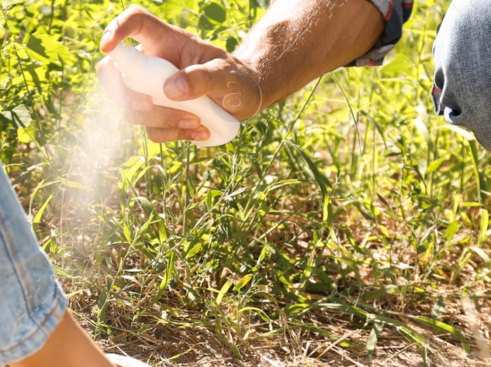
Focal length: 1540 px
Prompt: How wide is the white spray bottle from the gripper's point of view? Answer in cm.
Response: 3 centimeters.

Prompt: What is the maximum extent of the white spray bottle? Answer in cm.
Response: 13 centimeters.

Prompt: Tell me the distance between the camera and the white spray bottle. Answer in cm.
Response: 131 centimeters.

